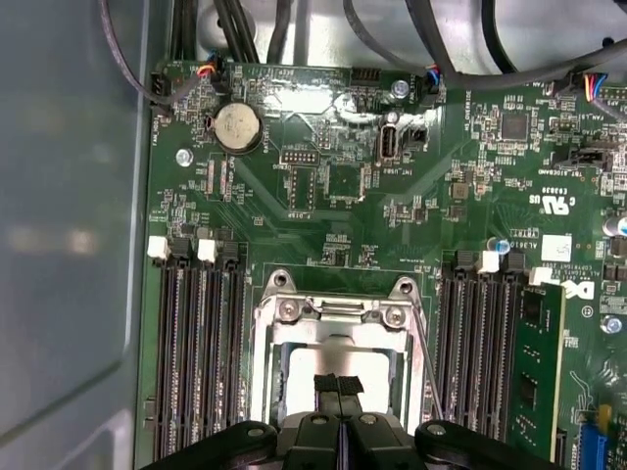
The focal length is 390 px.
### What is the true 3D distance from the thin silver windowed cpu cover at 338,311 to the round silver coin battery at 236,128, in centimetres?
It's about 9.1 cm.

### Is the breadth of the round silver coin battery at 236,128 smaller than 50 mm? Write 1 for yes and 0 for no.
1

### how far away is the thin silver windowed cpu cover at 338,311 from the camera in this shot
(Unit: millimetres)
I'd say 168 mm.

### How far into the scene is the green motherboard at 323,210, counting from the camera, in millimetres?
Around 173 mm.

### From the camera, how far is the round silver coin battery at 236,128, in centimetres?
Depth: 16.7 cm.

